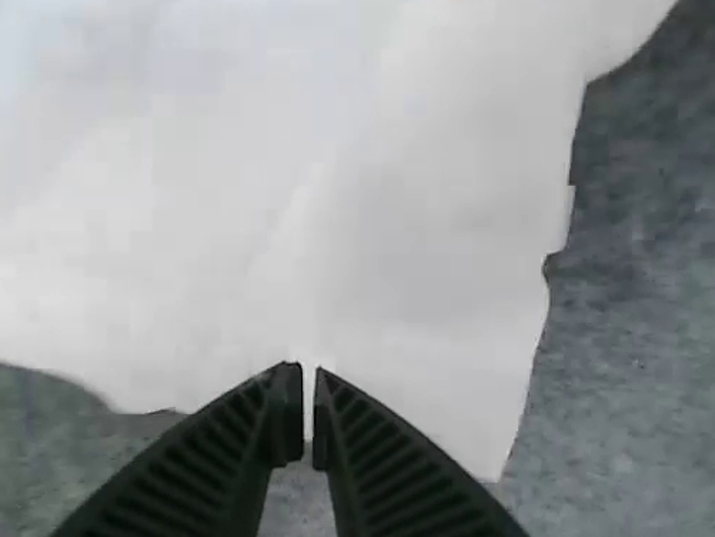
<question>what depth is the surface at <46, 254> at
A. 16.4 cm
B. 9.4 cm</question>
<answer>A</answer>
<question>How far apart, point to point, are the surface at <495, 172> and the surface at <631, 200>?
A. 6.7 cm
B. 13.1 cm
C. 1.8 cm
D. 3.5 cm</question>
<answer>D</answer>
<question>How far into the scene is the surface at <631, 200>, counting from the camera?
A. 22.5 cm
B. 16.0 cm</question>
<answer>B</answer>
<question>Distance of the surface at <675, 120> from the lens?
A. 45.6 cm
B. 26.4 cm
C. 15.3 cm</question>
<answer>C</answer>
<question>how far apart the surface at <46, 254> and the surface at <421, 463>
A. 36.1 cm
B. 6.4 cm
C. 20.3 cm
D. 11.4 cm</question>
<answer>D</answer>
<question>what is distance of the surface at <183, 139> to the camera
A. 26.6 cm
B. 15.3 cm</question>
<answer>B</answer>
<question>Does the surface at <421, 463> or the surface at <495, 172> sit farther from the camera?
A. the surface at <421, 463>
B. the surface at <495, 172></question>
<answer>B</answer>
